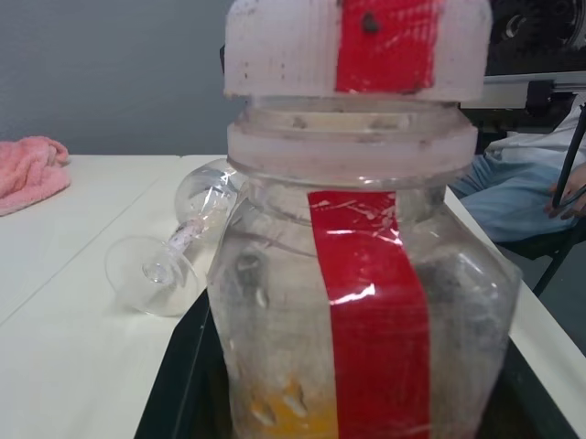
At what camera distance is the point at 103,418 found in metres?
0.199

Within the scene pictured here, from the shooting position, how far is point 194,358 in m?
0.062

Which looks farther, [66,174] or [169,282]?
[66,174]

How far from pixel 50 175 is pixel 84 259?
0.252m

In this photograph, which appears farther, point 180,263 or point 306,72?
point 180,263

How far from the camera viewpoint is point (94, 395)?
21.2 cm

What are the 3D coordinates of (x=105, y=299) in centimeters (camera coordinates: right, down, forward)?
(-15.1, 6.3, 28.9)

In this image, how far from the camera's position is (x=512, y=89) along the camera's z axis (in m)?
0.106

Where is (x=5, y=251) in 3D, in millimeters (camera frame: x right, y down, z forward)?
(-290, 29, 360)

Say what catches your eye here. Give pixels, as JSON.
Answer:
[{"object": "wine glass", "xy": [179, 242]}]

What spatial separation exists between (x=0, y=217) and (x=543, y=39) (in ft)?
1.757

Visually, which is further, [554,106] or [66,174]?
[66,174]

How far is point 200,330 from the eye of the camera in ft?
0.218

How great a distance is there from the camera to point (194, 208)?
1.086ft

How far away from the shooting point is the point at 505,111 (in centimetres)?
11.1

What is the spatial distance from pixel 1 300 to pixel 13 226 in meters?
0.154

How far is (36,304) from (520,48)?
348 millimetres

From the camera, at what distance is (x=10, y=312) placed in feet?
0.913
